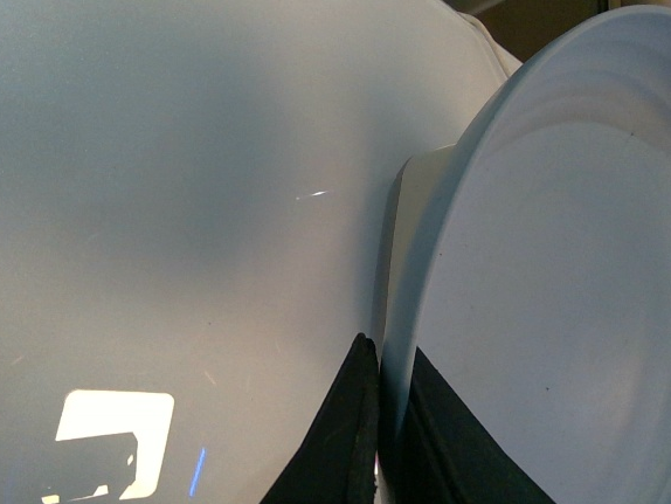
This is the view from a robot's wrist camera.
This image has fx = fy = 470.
Please determine how far apart the spot at x=301, y=34 and the spot at x=159, y=47 are. In mm, please. No need to be exact.
=> 138 mm
How far is the spot at x=301, y=34 from me, looking through this camera, in mm? No need to be exact.
=> 432 mm
What's the range from the camera to the spot at x=647, y=465, in mm? No need to be exact.
=> 177 mm
Report the depth value at the spot at x=57, y=95. In mm, please. No need to be exact.
=> 307 mm
How far does the spot at x=642, y=353 lie from the point of view of this shot, in mm? No need to be exact.
=> 175 mm
I need to know which is nearer the camera, the spot at x=537, y=308 or the spot at x=359, y=492.
=> The spot at x=359, y=492
